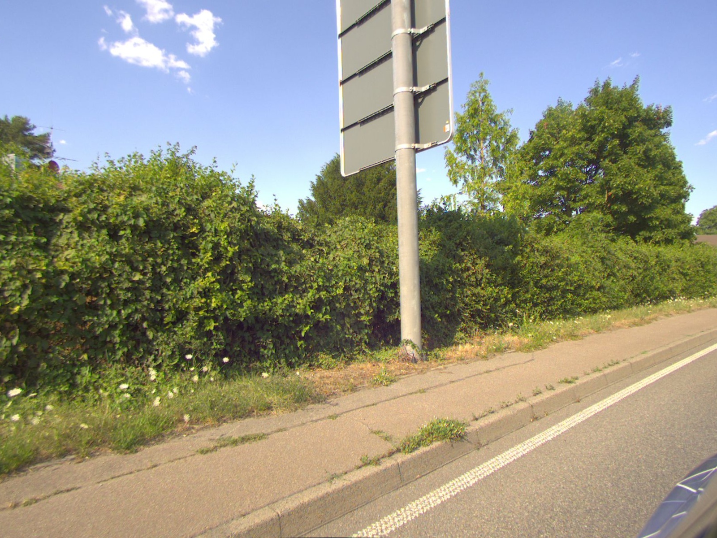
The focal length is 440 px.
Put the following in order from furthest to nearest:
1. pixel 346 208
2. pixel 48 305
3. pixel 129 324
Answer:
pixel 346 208 > pixel 129 324 > pixel 48 305

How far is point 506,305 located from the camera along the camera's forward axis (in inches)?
359

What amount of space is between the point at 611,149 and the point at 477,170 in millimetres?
8004

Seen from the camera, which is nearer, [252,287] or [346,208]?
[252,287]

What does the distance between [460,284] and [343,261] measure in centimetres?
280

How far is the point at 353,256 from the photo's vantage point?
6.54m

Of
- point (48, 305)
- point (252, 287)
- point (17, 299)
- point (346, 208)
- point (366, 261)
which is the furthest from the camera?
point (346, 208)

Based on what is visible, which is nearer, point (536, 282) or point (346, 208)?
point (536, 282)

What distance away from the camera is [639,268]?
14955mm

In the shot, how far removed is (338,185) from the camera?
18.4 metres

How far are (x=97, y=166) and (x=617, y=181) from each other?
21.5 meters

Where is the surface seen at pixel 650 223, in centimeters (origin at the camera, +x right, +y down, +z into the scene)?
(1375, -207, 2178)

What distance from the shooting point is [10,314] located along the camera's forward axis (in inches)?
150

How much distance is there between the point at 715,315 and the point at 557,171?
12358 mm

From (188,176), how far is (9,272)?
2.29m

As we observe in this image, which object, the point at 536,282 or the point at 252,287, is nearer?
the point at 252,287

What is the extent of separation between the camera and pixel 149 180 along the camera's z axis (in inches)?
189

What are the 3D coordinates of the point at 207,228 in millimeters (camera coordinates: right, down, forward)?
(-1724, -443, 4988)

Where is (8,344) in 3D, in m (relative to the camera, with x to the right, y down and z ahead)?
(-3.07, 0.64, 3.74)

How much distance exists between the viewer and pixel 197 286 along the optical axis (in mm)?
4841

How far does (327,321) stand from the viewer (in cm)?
612

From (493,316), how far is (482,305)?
0.73 metres

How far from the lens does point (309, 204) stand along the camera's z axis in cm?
1910
